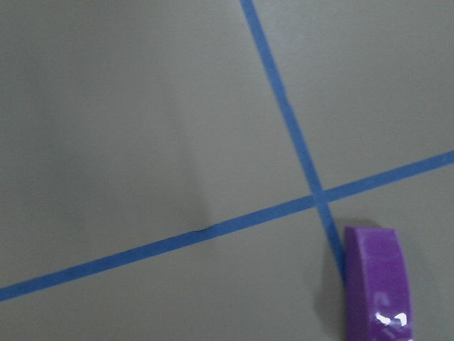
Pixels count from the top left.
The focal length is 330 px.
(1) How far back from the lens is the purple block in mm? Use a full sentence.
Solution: From where the picture was taken, the purple block is about 226mm away.
